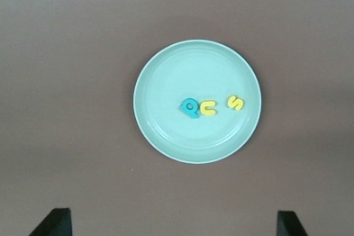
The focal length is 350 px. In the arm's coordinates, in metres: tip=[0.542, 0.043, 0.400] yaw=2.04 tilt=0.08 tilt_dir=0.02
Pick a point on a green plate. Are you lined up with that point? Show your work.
Green plate: at (180, 135)
Going straight down, the gripper lands at: (199, 82)
Offset right in the picture ≈ -0.032 m
Offset up in the picture ≈ -0.088 m
Picture right, in the arm's axes = (cos(yaw), sin(yaw)) = (cos(2.04), sin(2.04)) = (-0.452, 0.892)
Picture up, in the arm's axes = (-sin(yaw), cos(yaw)) = (-0.892, -0.452)
Move = offset right × picture right + offset up × picture up = -0.032 × (-0.452, 0.892) + (-0.088) × (-0.892, -0.452) = (0.093, 0.011) m
New position = tip + move = (0.542, 0.043) + (0.093, 0.011) = (0.635, 0.054) m
Distance to move = √(0.093² + 0.011²) = 0.094 m
Lined up (within 0.02 m)? 0.094 ≥ 0.02, so no
